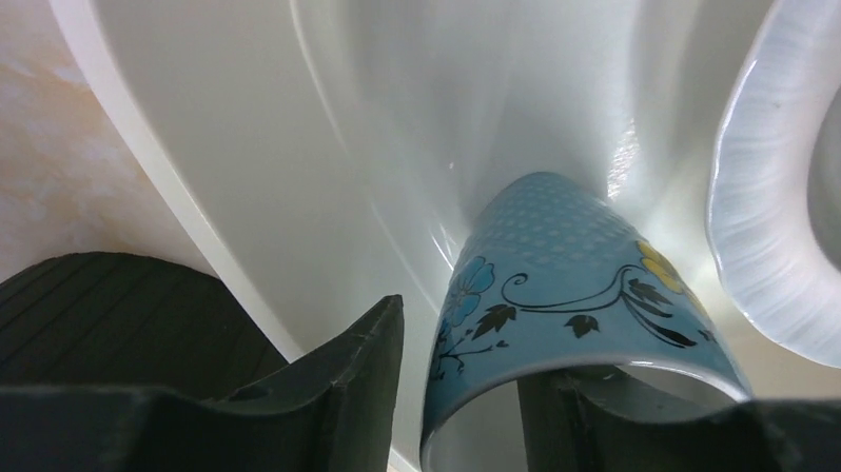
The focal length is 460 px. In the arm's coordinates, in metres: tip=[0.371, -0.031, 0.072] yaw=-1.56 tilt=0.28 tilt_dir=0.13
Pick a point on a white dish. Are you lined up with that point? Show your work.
White dish: at (786, 229)
Spot straight below the gripper: (458, 228)
Offset right in the picture ~ 0.106 m
Offset up in the picture ~ 0.026 m
Picture right, in the arm's axes = (cos(yaw), sin(yaw)) = (cos(-1.56), sin(-1.56)) = (0.011, -1.000)
Picture up, in the arm's axes = (-sin(yaw), cos(yaw)) = (1.000, 0.011)
Move = offset right * picture right + offset up * picture up = 0.106 * (0.011, -1.000) + 0.026 * (1.000, 0.011) = (0.027, -0.106) m
Goal = tip + move = (0.371, -0.031) + (0.027, -0.106) = (0.398, -0.137) m
Distance to move = sqrt(0.027**2 + (-0.106)**2) = 0.109 m
Lined up (within 0.02 m)? 0.109 >= 0.02, so no
